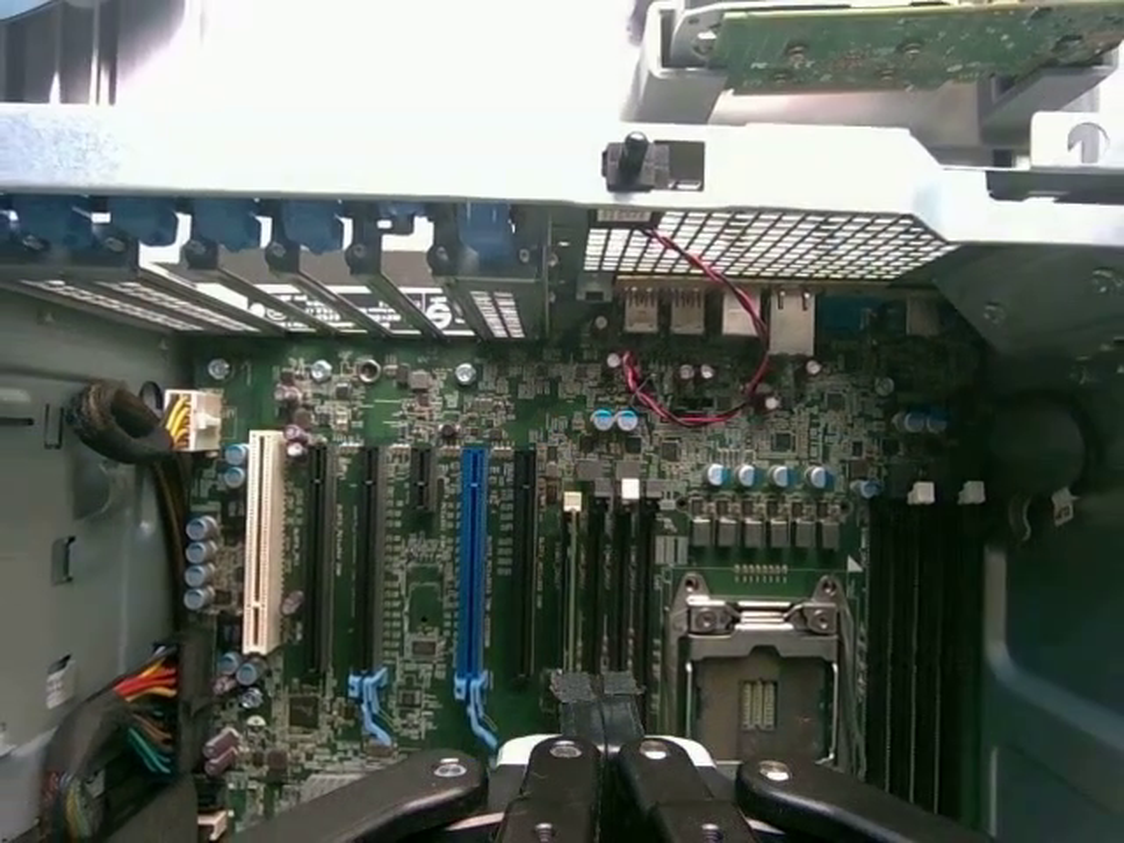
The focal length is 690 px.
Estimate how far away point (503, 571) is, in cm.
28.1
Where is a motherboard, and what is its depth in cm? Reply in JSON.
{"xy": [439, 527], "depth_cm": 28.2}
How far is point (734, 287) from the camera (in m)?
0.252
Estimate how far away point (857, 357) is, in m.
0.285
